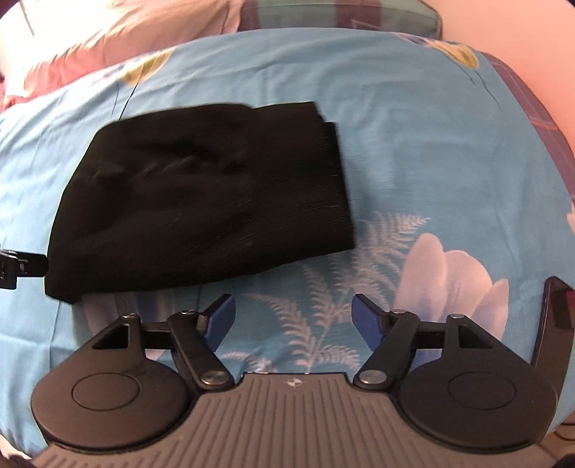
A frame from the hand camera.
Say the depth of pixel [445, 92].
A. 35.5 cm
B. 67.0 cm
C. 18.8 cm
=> A.
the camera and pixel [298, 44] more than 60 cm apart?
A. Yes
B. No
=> B.
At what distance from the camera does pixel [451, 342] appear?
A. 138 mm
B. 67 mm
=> B.
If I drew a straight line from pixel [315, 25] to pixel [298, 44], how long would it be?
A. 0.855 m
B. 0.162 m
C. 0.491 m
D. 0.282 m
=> C.
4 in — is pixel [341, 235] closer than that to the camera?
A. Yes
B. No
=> B.
